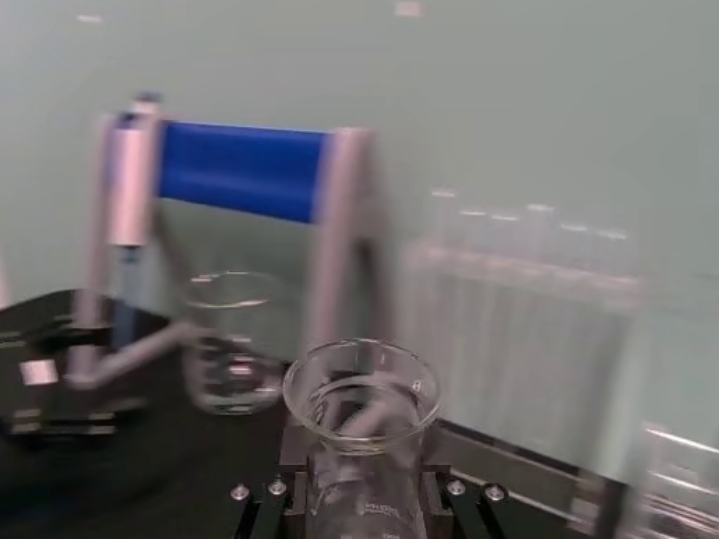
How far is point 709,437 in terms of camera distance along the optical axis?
40.1 centimetres

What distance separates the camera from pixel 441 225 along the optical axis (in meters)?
0.409

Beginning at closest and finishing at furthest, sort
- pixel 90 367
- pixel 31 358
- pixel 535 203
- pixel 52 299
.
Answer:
pixel 31 358 → pixel 535 203 → pixel 90 367 → pixel 52 299

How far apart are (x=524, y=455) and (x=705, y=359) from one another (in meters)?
0.160

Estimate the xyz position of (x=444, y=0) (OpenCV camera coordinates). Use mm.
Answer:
(63, -201, 412)

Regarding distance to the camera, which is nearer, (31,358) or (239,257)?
(31,358)

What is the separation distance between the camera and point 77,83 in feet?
2.150

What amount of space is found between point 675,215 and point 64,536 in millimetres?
471

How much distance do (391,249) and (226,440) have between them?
0.725 ft

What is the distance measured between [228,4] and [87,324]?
0.325 metres

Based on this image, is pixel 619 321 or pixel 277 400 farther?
pixel 277 400

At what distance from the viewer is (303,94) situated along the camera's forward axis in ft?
1.642

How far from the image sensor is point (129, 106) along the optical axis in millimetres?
626

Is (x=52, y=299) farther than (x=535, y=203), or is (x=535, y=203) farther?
(x=52, y=299)

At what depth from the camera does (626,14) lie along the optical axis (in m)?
0.355

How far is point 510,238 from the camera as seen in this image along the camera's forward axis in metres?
0.385

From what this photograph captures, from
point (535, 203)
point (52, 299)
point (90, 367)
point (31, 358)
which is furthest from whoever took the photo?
point (52, 299)

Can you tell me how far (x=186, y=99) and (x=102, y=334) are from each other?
0.293 meters

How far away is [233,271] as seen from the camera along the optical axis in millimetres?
609

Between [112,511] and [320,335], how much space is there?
7.91 inches

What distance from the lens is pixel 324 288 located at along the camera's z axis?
39.6 centimetres

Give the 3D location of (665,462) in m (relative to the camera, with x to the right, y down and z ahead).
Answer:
(0.222, 0.141, 0.406)

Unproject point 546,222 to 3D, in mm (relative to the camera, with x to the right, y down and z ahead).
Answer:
(122, -31, 364)
